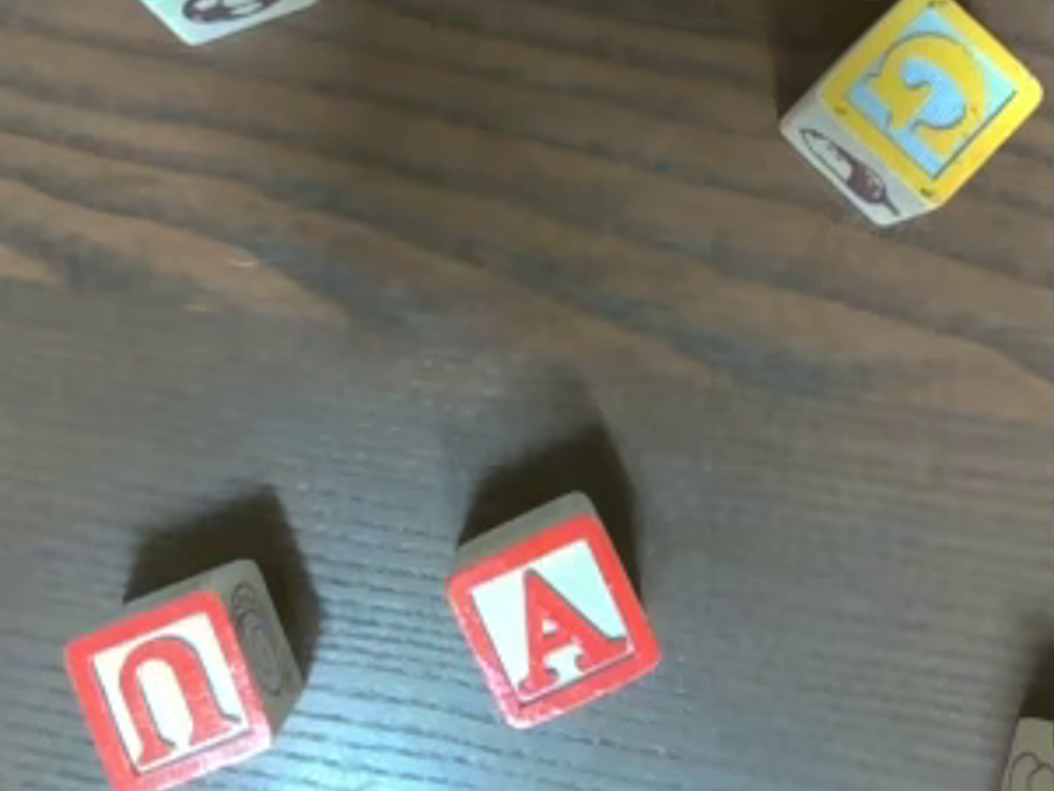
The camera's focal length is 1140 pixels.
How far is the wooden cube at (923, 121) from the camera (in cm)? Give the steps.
Real size ≈ 3.0 cm
Opposite edges: (853, 51), (974, 172)
Size in pixels = √((974 - 853)² + (172 - 51)²) = 171 px
Depth = focal length · real size / size in pixels = 1140 · 3.0 / 171 = 20.0 cm
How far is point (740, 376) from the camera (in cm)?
22.9
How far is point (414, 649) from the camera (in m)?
0.229
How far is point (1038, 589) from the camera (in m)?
0.227
